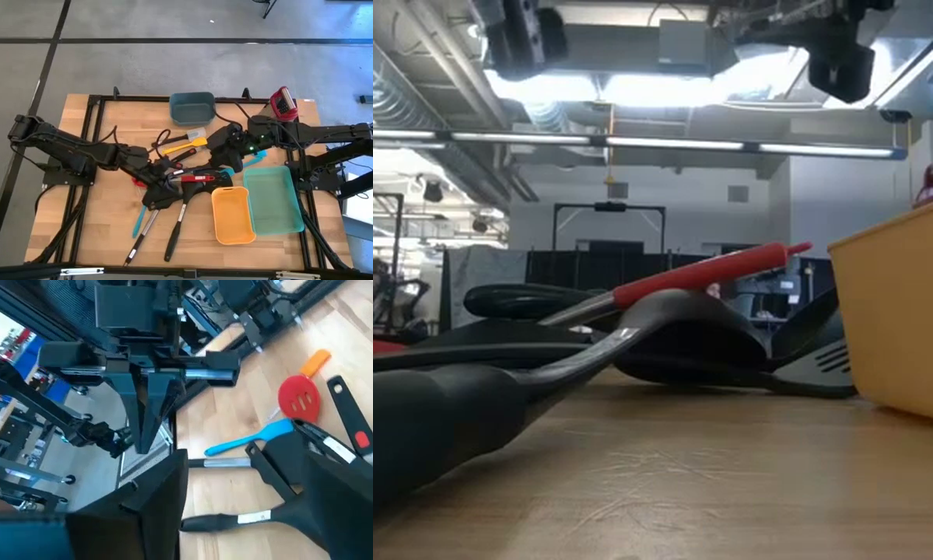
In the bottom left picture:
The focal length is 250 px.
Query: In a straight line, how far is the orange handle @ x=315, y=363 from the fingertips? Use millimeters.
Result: About 415 mm from the orange handle @ x=315, y=363.
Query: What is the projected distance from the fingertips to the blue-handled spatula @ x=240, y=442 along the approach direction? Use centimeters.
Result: Around 35.3 cm forward.
